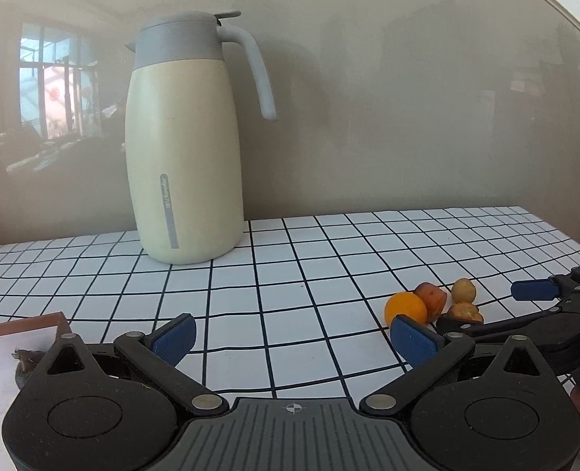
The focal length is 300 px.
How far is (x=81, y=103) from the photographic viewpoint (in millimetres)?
333

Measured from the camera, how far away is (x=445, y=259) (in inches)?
12.82

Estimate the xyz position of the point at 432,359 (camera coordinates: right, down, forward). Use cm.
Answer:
(4.2, 3.7, 7.5)

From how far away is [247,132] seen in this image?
402 mm

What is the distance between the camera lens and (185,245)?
301mm

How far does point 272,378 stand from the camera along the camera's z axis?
0.19 metres

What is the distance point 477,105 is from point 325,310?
1.547 feet

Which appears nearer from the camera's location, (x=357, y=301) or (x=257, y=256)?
(x=357, y=301)

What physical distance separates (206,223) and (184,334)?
0.20m

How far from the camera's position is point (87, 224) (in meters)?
0.41

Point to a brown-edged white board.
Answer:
[5,352]

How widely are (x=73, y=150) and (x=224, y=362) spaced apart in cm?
40.2

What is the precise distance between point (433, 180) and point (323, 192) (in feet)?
0.67

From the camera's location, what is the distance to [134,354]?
0.253 feet

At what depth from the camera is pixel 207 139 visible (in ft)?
0.91

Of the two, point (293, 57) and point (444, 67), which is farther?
point (444, 67)

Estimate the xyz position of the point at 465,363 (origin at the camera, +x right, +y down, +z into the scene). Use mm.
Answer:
(56, 40, 76)
